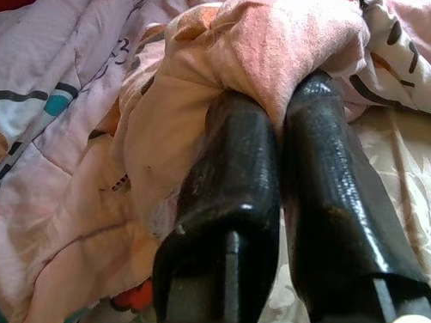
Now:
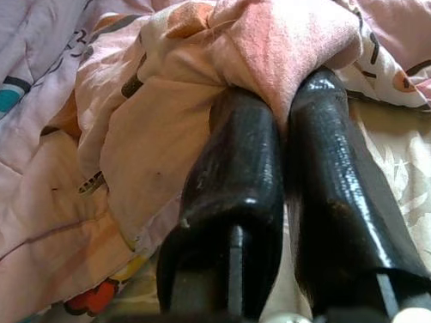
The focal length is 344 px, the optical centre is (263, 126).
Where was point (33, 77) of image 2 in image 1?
[80, 83]
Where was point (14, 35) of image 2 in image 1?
[65, 44]
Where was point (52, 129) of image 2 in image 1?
[99, 132]
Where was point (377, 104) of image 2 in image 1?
[414, 113]
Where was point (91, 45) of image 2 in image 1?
[138, 56]
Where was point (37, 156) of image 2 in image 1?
[85, 158]
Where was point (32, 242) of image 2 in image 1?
[83, 239]
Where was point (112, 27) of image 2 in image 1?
[156, 37]
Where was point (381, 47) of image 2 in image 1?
[420, 56]
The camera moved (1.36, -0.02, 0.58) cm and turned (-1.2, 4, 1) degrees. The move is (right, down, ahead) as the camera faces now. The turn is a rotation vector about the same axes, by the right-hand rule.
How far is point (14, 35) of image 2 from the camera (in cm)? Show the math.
In image 1: (65, 44)
Lens distortion: small
With the camera's turn undone = (65, 44) rotated by (1.2, -4, -1) degrees = (29, 36)
Parallax in x = 29 - 14 = 15 px
Pixels from centre = 29 - 263 = -234 px
Depth = (focal length * move right - pixels from centre * move ahead) / parallax = (344 * 1.36 - (-234) * 0.58) / 15 = (467.84 - (-135.72)) / 15 = 603.56 / 15 = 40.2 cm
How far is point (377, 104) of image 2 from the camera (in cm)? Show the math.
In image 1: (414, 113)
Lens distortion: small
With the camera's turn undone = (414, 113) rotated by (1.2, -4, -1) degrees = (386, 104)
Parallax in x = 386 - 377 = 9 px, too small to triangulate
Estimated depth: about 40.3 cm
